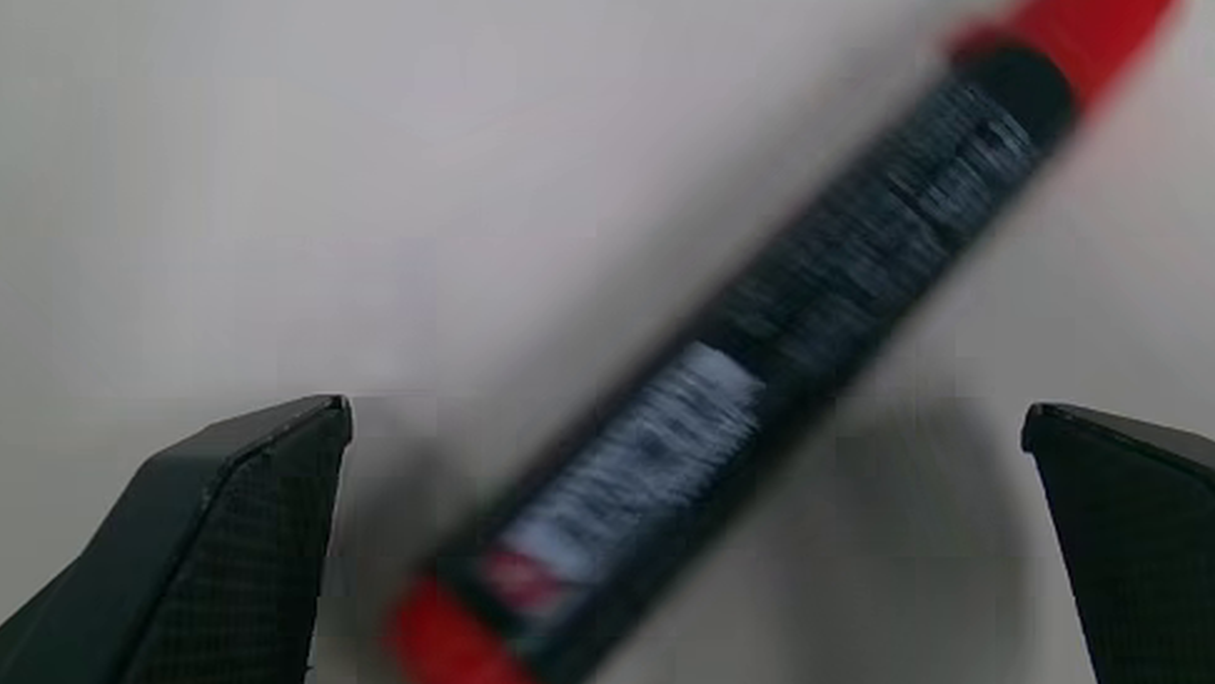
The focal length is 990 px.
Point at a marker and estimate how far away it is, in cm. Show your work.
Location: (797, 320)
Edges: (737, 267), (854, 384)
Size in the image = sqrt((854 - 737)^2 + (384 - 267)^2) = 165 px
Physical size ≈ 1.7 cm
Distance = focal length * physical size / size in the image = 990 * 1.7 / 165 = 10.2 cm
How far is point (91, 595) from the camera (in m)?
0.061
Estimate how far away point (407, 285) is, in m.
0.110
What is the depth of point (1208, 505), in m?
0.072
